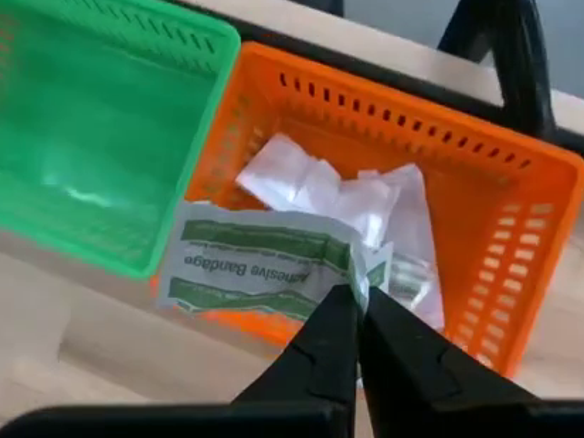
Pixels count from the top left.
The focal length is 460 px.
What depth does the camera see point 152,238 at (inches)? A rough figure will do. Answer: ~9 in
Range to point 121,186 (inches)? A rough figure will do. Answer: ~10 in
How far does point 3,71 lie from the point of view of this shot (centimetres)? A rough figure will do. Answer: ~26 cm
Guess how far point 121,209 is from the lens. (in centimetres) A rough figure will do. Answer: ~25 cm
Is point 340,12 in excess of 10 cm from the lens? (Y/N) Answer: Y
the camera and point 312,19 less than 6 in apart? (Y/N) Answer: N
